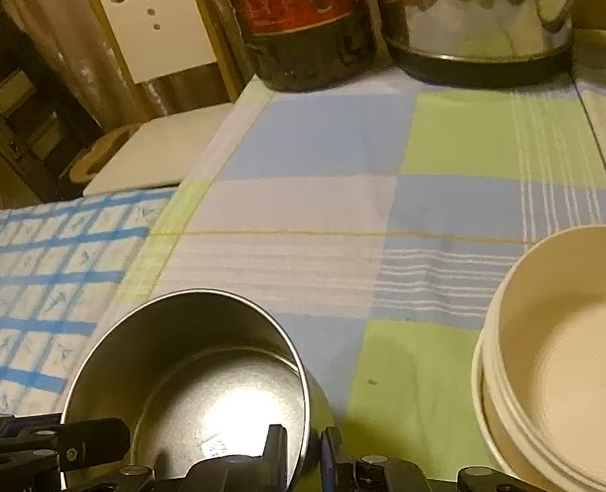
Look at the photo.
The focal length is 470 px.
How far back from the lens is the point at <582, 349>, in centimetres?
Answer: Depth: 19.6cm.
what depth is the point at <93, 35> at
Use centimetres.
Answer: 170.4cm from the camera.
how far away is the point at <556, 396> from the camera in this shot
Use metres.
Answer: It's about 0.182m away.
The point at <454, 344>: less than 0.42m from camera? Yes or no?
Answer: yes
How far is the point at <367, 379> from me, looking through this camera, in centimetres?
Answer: The depth is 26.3cm.
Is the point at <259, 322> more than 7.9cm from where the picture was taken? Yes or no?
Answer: yes
